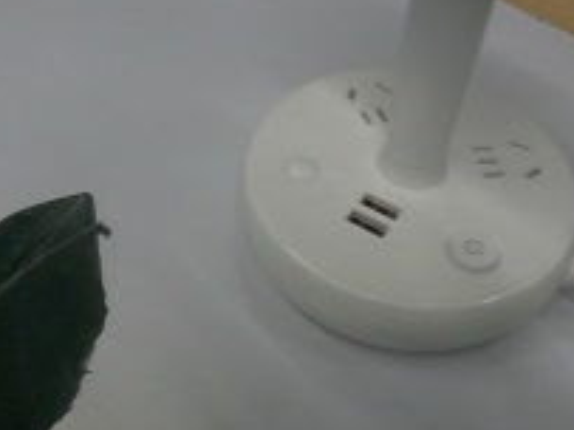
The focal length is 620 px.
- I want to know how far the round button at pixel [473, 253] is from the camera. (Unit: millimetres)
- 185 mm
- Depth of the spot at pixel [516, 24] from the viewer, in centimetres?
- 32.6 cm
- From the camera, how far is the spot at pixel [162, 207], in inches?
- 9.3 in
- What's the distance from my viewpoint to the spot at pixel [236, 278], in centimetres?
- 21.5 cm
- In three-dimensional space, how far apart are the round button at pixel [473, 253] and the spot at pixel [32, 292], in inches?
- 5.6 in
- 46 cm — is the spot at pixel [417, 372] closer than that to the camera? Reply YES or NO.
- YES
